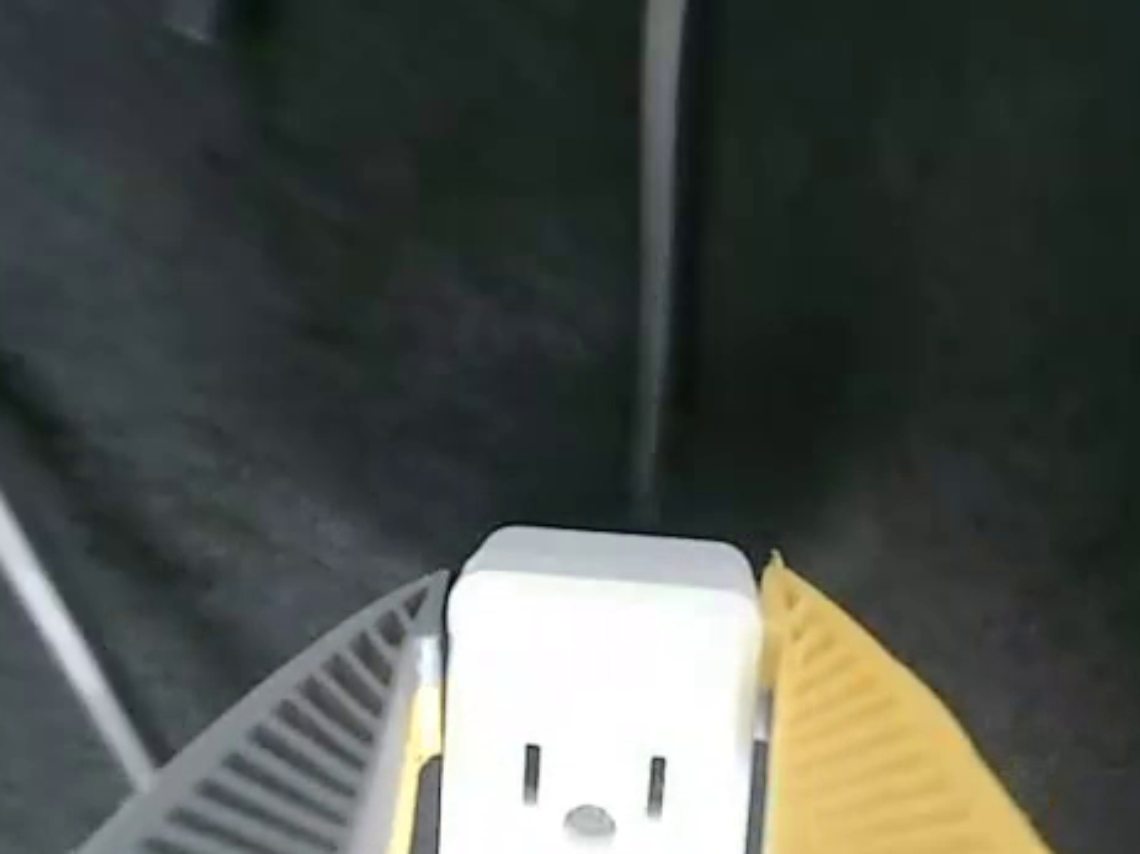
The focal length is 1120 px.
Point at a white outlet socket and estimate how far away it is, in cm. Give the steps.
Position in the image: (599, 774)
Edge pixels: (441, 781), (748, 795)
Size in pixels = √((748 - 441)² + (795 - 781)²) = 307 px
Real size ≈ 3.1 cm
Depth = focal length · real size / size in pixels = 1120 · 3.1 / 307 = 11.3 cm
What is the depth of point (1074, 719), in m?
0.138
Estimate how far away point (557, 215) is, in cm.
11.2
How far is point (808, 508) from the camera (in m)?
0.126
